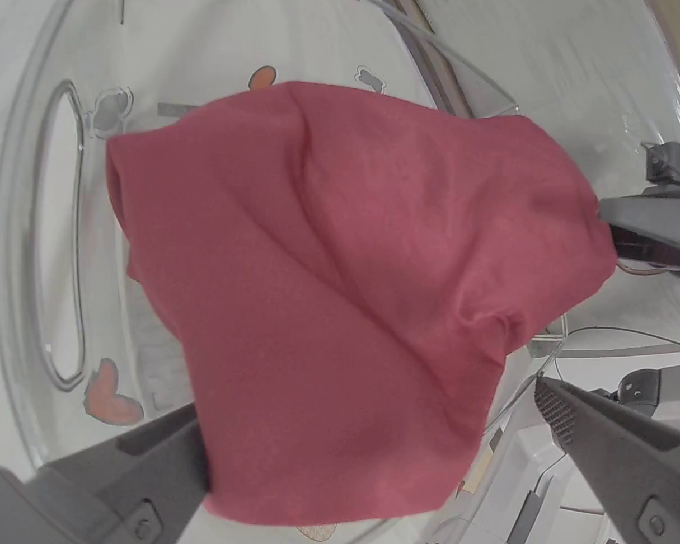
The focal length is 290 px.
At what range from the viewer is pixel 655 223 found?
3.55 inches

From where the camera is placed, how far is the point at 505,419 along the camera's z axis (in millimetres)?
372

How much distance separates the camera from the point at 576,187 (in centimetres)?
14.8

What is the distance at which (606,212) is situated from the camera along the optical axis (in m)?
0.104

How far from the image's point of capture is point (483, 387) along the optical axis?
0.129m
